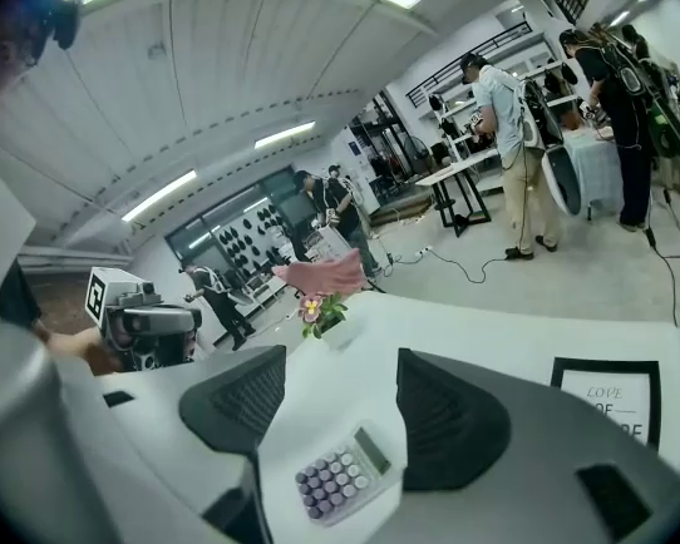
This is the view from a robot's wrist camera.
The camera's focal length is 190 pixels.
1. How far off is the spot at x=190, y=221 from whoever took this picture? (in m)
3.544
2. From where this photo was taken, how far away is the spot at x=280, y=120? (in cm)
273.0
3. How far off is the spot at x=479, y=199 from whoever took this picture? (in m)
1.806
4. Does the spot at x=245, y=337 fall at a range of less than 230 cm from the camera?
No
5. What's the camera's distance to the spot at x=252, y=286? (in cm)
418.9
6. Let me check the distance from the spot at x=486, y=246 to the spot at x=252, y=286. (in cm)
439.2
